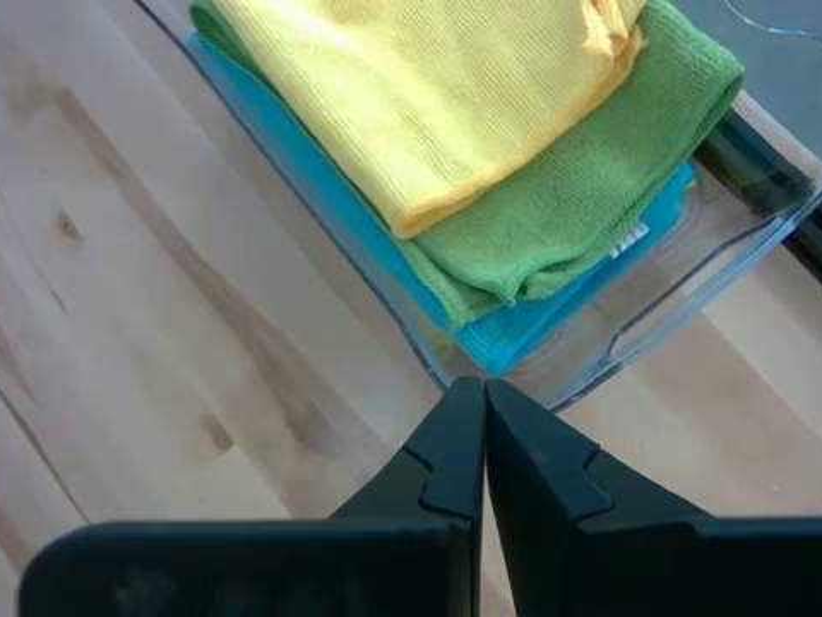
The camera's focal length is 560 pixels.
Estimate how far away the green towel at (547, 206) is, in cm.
21.2
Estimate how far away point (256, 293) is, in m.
0.290
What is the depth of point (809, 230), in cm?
25.8
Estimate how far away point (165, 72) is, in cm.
30.9
